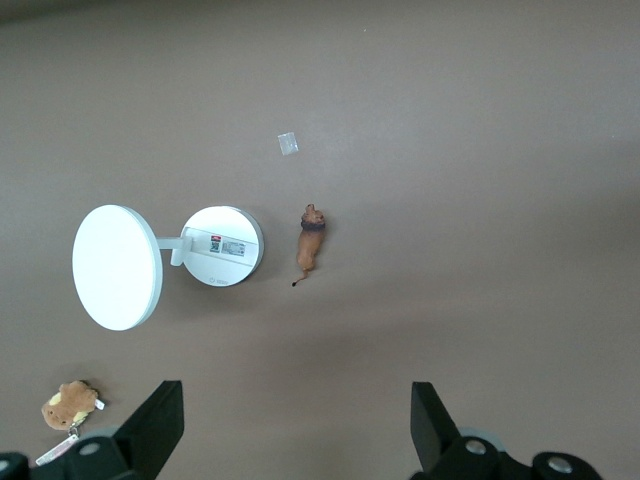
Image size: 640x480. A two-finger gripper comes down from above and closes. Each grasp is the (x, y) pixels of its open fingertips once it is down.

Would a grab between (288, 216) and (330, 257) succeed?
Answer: Yes

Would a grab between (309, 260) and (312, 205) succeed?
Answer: No

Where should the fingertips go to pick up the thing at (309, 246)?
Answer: [[293, 235], [327, 243]]

